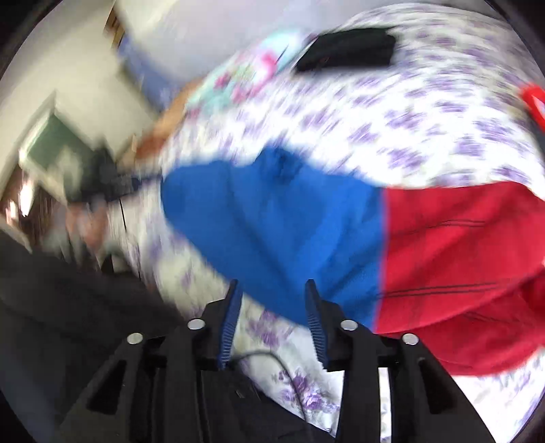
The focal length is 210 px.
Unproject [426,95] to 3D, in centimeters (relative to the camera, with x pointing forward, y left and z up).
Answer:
(24.4, -27.9, 24.9)

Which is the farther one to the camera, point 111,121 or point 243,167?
point 111,121

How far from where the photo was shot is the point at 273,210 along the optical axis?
25.3 cm

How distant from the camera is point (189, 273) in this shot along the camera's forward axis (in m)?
0.299

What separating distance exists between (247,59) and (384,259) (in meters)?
0.740

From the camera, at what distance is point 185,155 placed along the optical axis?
1.874ft

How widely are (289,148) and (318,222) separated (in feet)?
0.637

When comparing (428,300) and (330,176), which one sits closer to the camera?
(428,300)

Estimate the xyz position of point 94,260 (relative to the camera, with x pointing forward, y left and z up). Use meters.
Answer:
(0.255, 0.303, -0.047)

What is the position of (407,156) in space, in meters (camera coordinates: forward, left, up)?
(0.218, -0.173, 0.097)

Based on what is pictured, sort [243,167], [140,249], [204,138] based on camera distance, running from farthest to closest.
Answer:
[204,138] > [140,249] > [243,167]

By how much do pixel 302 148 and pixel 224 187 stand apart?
0.146m

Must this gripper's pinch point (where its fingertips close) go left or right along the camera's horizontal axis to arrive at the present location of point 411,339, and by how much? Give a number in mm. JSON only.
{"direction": "right", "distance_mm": 54}

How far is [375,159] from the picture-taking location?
240 mm

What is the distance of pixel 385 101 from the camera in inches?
11.22

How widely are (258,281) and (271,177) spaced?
0.490ft

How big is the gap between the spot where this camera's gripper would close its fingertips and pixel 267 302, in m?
0.083

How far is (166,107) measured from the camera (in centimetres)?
129.8

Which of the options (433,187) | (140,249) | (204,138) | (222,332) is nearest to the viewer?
(222,332)

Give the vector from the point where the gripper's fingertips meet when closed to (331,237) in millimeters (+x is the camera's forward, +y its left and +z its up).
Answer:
(63, -53, 32)

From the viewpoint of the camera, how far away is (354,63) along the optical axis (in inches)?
13.16

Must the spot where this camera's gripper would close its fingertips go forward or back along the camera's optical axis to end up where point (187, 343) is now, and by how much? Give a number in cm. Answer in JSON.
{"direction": "back", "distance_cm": 6.3}

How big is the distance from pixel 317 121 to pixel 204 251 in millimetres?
300

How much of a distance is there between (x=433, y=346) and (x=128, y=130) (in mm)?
2084

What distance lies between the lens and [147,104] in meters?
1.366

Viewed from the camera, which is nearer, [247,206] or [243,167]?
[247,206]

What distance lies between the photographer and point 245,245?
0.259 m
